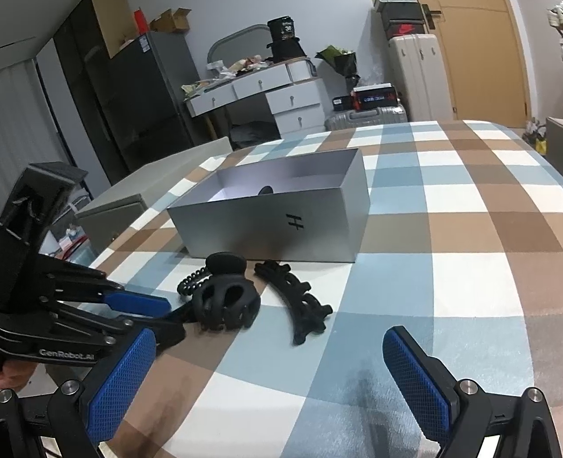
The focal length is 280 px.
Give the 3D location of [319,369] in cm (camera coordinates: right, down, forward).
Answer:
(2.2, 7.8, 13.9)

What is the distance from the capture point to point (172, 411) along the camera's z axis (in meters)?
0.133

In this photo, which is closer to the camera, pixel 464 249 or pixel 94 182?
pixel 464 249

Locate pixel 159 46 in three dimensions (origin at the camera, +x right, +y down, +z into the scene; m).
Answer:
(-0.919, -1.442, 1.634)

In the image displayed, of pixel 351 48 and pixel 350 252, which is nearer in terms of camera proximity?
pixel 350 252

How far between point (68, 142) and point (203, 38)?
6.280 ft

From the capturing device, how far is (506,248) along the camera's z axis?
0.535 ft

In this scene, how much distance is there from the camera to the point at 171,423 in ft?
0.409

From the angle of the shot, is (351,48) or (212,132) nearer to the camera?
(351,48)

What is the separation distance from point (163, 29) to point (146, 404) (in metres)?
2.630

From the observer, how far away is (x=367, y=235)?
237 millimetres

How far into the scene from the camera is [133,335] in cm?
9.0

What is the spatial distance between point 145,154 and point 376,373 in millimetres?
2544

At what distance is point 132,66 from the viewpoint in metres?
1.689

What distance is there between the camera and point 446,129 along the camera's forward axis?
17.55 inches

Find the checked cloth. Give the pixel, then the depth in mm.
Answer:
(464,251), 179 mm

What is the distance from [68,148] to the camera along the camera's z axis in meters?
2.389

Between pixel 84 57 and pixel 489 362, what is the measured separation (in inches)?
123.27
